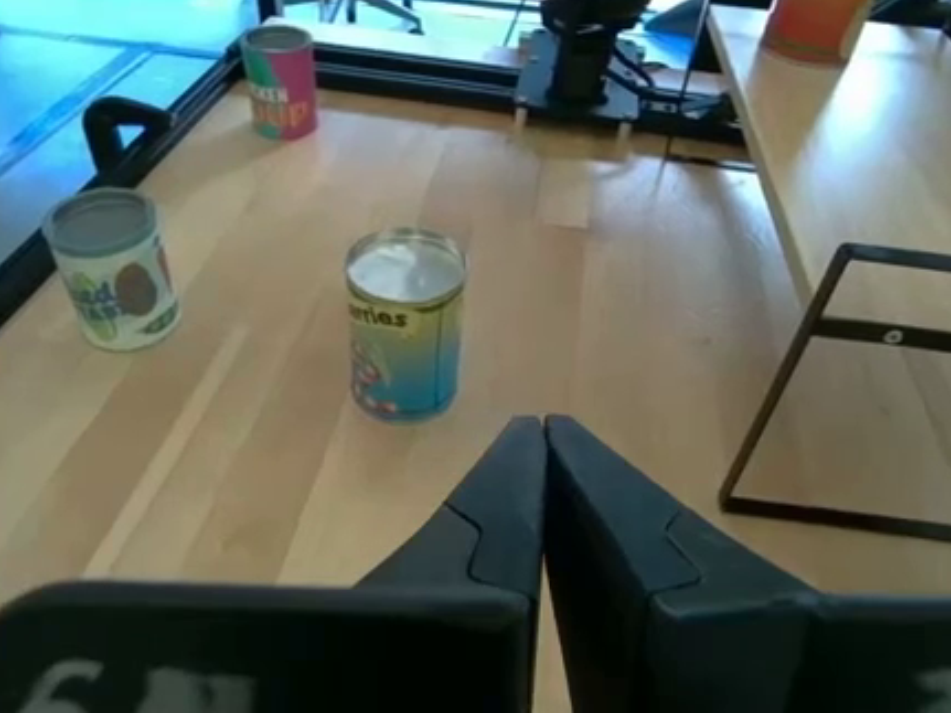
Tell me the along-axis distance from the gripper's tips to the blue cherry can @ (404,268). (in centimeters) About 28.6 centimeters along the axis.
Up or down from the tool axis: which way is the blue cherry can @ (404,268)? You'd move down.
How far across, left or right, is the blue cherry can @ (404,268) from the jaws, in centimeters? Best guess: 4.8 centimeters to the left.
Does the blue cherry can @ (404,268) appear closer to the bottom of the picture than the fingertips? No.
